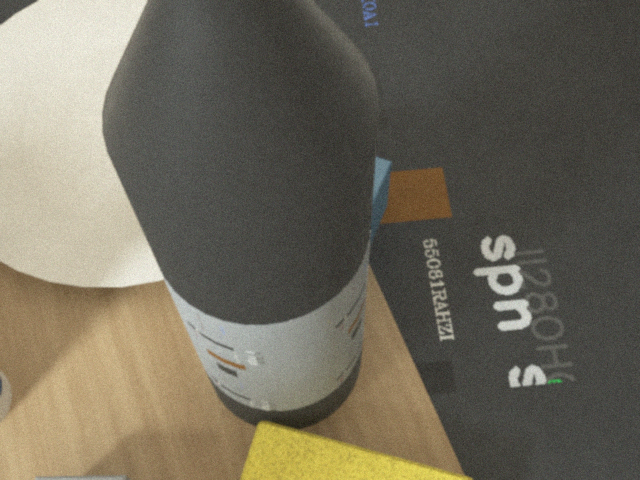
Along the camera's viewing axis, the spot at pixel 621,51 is 56.2 cm out.
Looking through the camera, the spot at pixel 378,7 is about 58.6 cm away.
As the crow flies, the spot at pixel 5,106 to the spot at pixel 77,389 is 20.4 cm.
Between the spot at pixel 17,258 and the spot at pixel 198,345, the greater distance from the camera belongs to the spot at pixel 17,258.
